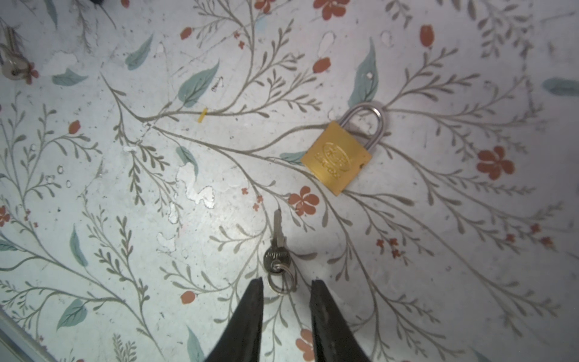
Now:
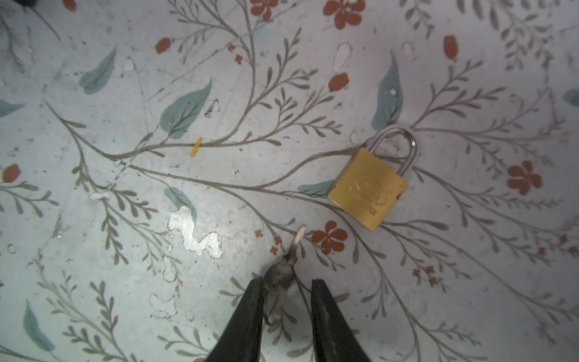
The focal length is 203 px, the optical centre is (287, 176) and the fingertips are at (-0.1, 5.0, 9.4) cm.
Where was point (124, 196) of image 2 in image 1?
[147, 150]
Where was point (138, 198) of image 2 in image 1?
[156, 153]
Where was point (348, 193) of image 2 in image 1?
[317, 159]
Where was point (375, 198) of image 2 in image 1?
[339, 165]
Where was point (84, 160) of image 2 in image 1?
[122, 120]
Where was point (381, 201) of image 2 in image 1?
[345, 168]
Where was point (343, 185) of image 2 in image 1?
[313, 153]
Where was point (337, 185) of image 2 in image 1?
[308, 152]
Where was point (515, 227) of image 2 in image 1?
[483, 210]
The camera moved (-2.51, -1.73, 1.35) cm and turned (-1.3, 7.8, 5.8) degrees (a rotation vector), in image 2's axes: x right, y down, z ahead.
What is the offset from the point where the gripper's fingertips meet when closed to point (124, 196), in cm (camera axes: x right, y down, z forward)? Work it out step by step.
In image 1: (147, 150)
Lens distortion: small, but non-square pixels can throw off triangulation
Depth by eye ≈ 10.0 cm
Right of the camera = (x - centre x) * depth / focal length = (124 - 287) * 10.0 / 203 = -8.0 cm
Down from the camera = (y - centre y) * depth / focal length = (196 - 176) * 10.0 / 203 = 1.0 cm
Offset = (right, down, depth) - fingertips = (-8.0, 1.0, 10.0) - (-0.1, 5.0, 9.4) = (-7.9, -4.0, 0.6) cm
Between the fingers? no
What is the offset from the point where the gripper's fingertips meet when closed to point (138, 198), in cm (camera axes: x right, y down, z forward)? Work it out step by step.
In image 1: (156, 153)
Lens distortion: small
Without the rotation = (156, 153) rotated by (1.3, -7.8, -5.8) degrees = (110, 162)
Parallax in y = 162 - 198 = -36 px
Pixels from centre = 162 - 176 = -14 px
Depth = (focal length * move down - pixels from centre * move ahead) / parallax = (203 * (-1.73) - (-14) * 1.35) / (-36) = (-351.19 - (-18.9)) / (-36) = -332.29 / (-36) = 9.2 cm
Right of the camera = (x - centre x) * depth / focal length = (138 - 287) * 9.2 / 203 = -6.8 cm
Down from the camera = (y - centre y) * depth / focal length = (198 - 176) * 9.2 / 203 = 1.0 cm
Offset = (right, down, depth) - fingertips = (-6.8, 1.0, 9.2) - (-0.1, 5.0, 9.4) = (-6.7, -4.0, -0.2) cm
Between the fingers? no
